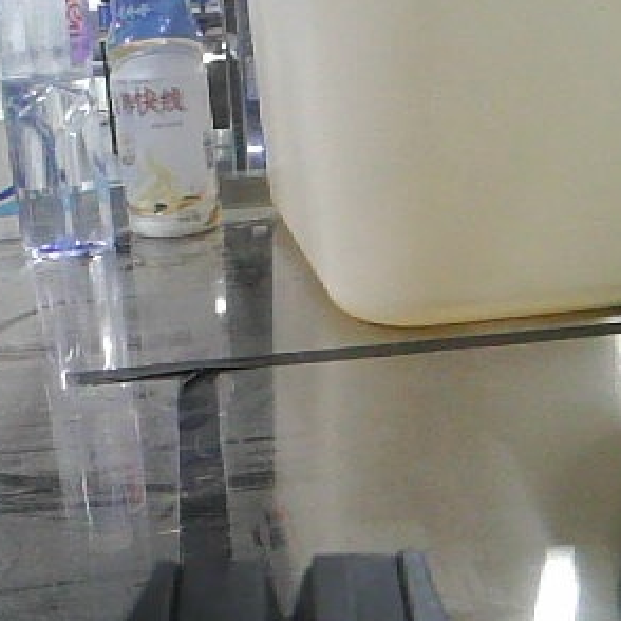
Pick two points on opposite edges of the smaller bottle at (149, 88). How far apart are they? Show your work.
True size ≈ 6.2 cm
Edge pixels: (111, 93), (205, 82)
Apparent size = sqrt((205 - 111)^2 + (93 - 82)^2) = 95 px
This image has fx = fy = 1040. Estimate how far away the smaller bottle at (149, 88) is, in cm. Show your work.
Distance from the camera = focal length * true size / apparent size = 1040 * 6.2 / 95 = 67.9 cm
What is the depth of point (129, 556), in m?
0.328
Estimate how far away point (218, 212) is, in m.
0.732
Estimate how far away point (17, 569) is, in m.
0.325
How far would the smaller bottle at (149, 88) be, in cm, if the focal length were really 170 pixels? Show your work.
Distance from the camera = focal length * true size / apparent size = 170 * 6.2 / 95 = 11.1 cm
